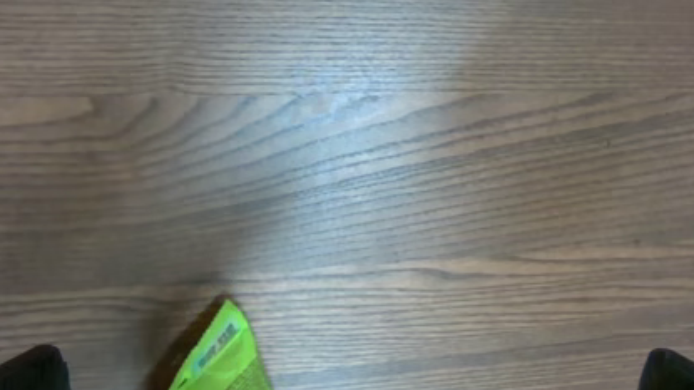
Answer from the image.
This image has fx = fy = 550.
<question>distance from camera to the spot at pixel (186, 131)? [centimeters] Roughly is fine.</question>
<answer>35 centimeters</answer>
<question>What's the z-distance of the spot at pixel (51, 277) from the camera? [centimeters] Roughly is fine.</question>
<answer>34 centimeters</answer>
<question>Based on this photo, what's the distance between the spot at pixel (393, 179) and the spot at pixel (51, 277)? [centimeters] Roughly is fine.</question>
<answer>23 centimeters</answer>
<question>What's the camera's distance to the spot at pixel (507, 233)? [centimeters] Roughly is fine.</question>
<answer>41 centimeters</answer>
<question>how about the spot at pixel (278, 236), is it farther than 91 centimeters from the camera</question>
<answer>nope</answer>
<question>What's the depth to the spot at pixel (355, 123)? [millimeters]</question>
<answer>376 millimeters</answer>
